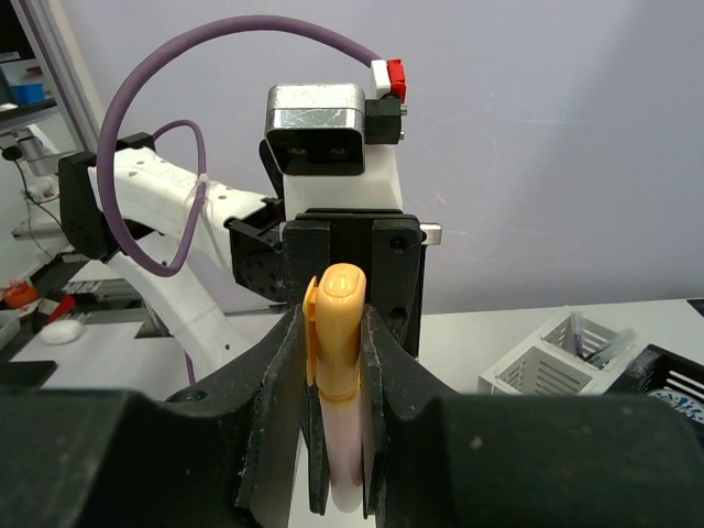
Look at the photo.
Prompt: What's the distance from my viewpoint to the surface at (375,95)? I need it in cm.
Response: approx. 19.3 cm

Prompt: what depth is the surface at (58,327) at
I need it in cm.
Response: approx. 85.3 cm

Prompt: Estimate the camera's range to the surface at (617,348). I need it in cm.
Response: approx. 50.5 cm

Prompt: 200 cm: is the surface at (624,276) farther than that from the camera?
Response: no

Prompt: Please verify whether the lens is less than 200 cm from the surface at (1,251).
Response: no

